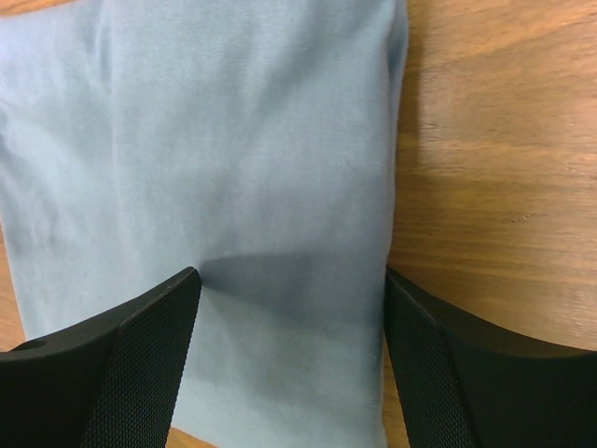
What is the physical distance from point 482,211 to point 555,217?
21 millimetres

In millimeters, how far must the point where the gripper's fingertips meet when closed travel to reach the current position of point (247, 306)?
22

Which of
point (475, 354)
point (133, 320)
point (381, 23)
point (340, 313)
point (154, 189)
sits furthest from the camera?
point (154, 189)

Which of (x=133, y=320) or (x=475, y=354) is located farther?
(x=133, y=320)

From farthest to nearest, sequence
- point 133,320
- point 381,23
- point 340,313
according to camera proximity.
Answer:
point 340,313
point 381,23
point 133,320

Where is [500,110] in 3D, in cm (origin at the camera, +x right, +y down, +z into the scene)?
(6.3, -3.7, 11.5)

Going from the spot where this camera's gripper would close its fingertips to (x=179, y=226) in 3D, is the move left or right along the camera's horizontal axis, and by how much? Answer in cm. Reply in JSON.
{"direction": "left", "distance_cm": 4.7}

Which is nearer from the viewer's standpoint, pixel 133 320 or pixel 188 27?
pixel 133 320

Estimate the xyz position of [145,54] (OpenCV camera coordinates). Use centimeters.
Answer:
(-6.4, -7.0, 14.9)

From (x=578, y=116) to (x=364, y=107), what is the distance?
0.063 m

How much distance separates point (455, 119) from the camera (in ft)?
0.399

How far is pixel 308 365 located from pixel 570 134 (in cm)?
12.2

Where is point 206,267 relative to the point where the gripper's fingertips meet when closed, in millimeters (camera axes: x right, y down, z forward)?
(-35, -2, 9)

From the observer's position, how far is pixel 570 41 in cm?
10.2

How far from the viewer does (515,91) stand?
0.112 metres

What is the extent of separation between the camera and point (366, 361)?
13.9 cm

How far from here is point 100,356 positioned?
0.078 m

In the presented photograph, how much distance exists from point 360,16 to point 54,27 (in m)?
0.152

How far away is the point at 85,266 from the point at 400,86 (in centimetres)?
20.0

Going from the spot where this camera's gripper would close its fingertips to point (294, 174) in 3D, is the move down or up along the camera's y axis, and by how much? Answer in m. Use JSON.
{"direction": "up", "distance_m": 0.038}

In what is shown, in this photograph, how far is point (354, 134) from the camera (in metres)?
0.122

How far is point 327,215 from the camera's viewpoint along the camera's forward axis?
0.428 ft

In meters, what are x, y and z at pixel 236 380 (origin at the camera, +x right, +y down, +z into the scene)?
(-0.030, 0.071, 0.167)

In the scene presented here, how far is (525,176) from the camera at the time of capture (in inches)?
4.60

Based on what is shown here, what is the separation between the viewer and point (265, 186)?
0.139 m

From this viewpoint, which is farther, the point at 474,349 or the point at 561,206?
the point at 561,206

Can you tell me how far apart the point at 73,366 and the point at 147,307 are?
3.4cm
